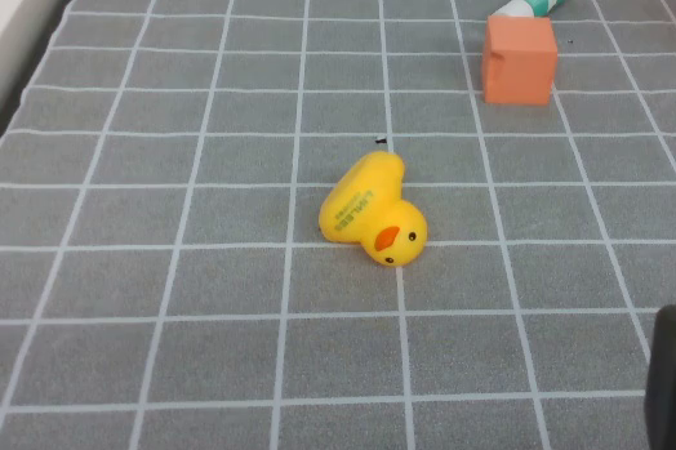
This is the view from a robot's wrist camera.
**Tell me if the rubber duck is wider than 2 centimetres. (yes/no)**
yes

